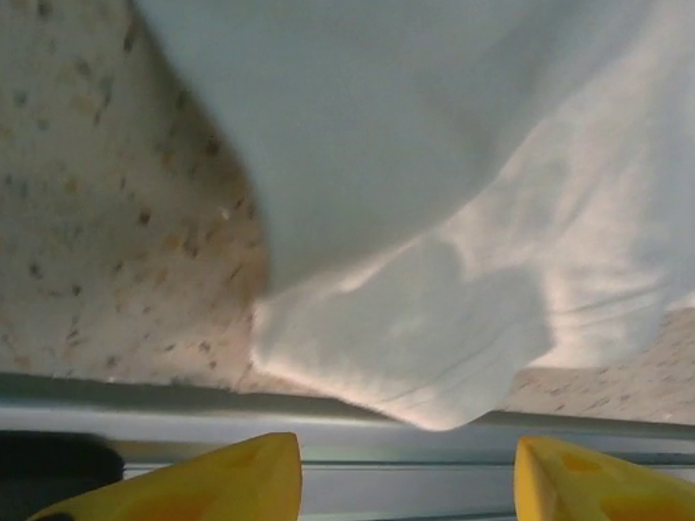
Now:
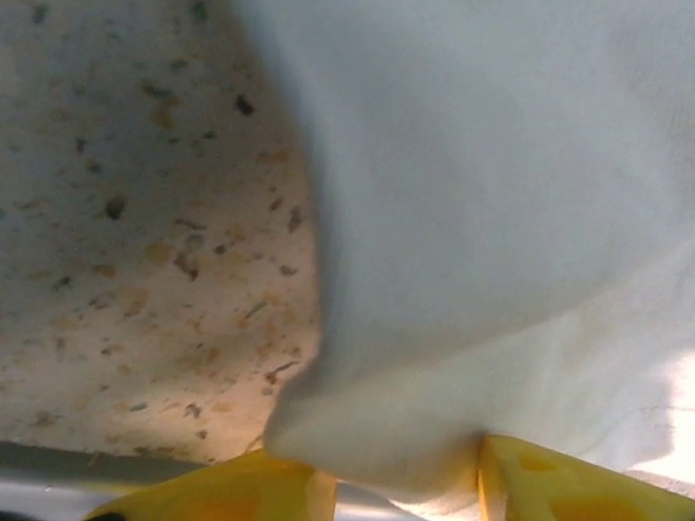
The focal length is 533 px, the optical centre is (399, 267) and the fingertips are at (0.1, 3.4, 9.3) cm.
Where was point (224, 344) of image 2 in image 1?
[218, 298]
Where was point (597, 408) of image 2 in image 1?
[482, 321]
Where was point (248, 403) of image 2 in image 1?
[239, 338]
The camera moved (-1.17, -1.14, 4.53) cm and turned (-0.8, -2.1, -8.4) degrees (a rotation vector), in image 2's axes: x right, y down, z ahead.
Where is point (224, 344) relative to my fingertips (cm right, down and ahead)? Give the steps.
In image 1: (218, 298)
Lens distortion: small
With the camera's turn undone = (218, 298) rotated by (0.8, 2.1, 8.4) degrees = (238, 265)
Disparity in y = 265 − 344 = -79 px
Pixels from centre = 265 − 267 = -2 px
Depth = (focal length × move down − pixels from centre × move ahead) / disparity = (533 × (-1.14) − (-2) × 4.53) / (-79) = (-607.62 − (-9.06)) / (-79) = -598.56 / (-79) = 7.6 cm
Right of the camera = (x − centre x) × depth / focal length = (224 − 399) × 7.6 / 533 = -2.5 cm
Down from the camera = (y − centre y) × depth / focal length = (344 − 267) × 7.6 / 533 = 1.1 cm
From the fingertips = (right, down, depth) − fingertips = (-2.5, 1.1, 7.6) − (0.1, 3.4, 9.3) = (-2.6, -2.3, -1.7) cm
Would the fingertips close on that exact spot? no
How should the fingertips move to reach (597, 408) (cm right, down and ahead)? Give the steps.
In image 1: (482, 321)
Lens distortion: small
With the camera's turn undone = (482, 321) rotated by (0.8, 2.1, 8.4) degrees = (494, 327)
Disparity in x = 494 − 597 = -103 px
Pixels from centre = 494 − 399 = 95 px
Depth = (focal length × move right − pixels from centre × move ahead) / disparity = (533 × (-1.17) − 95 × 4.53) / (-103) = (-623.61 − 430.35) / (-103) = -1053.96 / (-103) = 10.2 cm
Right of the camera = (x − centre x) × depth / focal length = (597 − 399) × 10.2 / 533 = 3.8 cm
Down from the camera = (y − centre y) × depth / focal length = (408 − 267) × 10.2 / 533 = 2.7 cm
From the fingertips = (right, down, depth) − fingertips = (3.8, 2.7, 10.2) − (0.1, 3.4, 9.3) = (3.7, -0.7, 0.9) cm
Would the fingertips close on that exact spot? maybe
